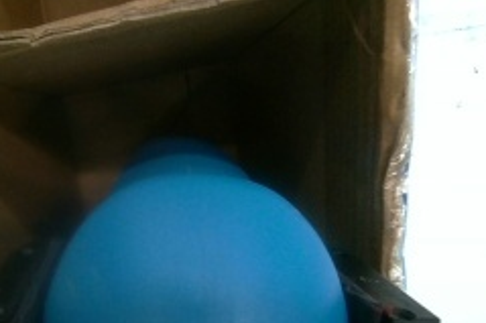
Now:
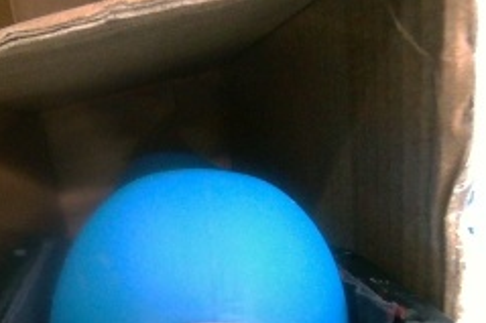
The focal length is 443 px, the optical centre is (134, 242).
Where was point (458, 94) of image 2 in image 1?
[394, 86]
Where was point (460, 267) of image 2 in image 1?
[394, 225]
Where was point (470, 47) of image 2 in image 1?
[403, 50]
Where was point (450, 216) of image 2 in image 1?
[387, 184]
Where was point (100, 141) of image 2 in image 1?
[116, 124]
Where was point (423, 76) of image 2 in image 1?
[371, 71]
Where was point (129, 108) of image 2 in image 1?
[143, 95]
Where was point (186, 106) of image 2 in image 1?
[196, 94]
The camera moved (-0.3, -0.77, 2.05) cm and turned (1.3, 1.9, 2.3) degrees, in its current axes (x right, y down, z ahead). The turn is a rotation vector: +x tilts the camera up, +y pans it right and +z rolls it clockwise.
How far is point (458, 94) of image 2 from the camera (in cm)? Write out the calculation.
Match in image 1: (394, 86)
Lens distortion: small
Without the rotation = (394, 86) rotated by (-1.3, -1.9, -2.3) degrees = (367, 90)
Parallax in x = 367 - 458 = -91 px
Pixels from centre = 367 - 134 = 233 px
Depth = (focal length * move right - pixels from centre * move ahead) / parallax = (443 * (-0.3) - 233 * 2.05) / (-91) = (-132.9 - 477.65) / (-91) = -610.55 / (-91) = 6.7 cm
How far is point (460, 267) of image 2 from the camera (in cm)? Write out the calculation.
Match in image 1: (394, 225)
Lens distortion: small
Without the rotation = (394, 225) rotated by (-1.3, -1.9, -2.3) degrees = (374, 225)
Parallax in x = 374 - 460 = -86 px
Pixels from centre = 374 - 134 = 240 px
Depth = (focal length * move right - pixels from centre * move ahead) / parallax = (443 * (-0.3) - 240 * 2.05) / (-86) = (-132.9 - 492) / (-86) = -624.9 / (-86) = 7.3 cm
